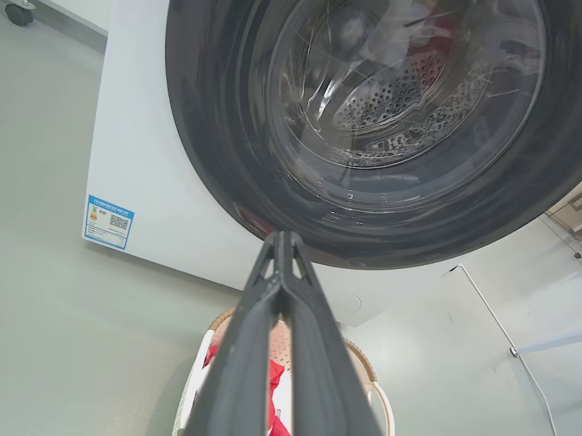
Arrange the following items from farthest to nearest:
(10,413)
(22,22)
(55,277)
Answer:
(22,22) → (55,277) → (10,413)

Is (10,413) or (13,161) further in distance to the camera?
(13,161)

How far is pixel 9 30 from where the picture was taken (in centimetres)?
72.5

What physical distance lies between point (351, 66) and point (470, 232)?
0.944ft

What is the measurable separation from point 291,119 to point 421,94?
15.8 centimetres

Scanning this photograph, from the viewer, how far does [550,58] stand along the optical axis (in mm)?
291

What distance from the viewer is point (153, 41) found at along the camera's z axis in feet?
0.975

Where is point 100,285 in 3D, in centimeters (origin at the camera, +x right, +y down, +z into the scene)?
(-32.2, 11.4, 47.6)

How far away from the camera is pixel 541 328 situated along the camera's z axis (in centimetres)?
146.0

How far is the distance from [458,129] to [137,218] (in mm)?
474

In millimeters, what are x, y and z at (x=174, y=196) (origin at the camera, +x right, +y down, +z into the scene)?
(-168, -31, 423)

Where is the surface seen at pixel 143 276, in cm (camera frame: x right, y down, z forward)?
(-27.1, 10.8, 52.7)

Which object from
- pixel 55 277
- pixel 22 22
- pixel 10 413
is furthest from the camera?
pixel 22 22

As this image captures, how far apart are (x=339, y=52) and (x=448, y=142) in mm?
185

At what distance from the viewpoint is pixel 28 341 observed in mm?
372

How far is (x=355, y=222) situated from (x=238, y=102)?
22.9 cm

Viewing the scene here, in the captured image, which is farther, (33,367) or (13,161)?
(13,161)

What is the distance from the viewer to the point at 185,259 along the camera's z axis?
51.9 cm

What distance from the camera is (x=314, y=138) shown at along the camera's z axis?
39.5 cm

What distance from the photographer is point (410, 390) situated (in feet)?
2.446

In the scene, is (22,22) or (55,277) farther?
(22,22)

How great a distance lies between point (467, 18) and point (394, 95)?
9.7 centimetres

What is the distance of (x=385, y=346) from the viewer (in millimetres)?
799
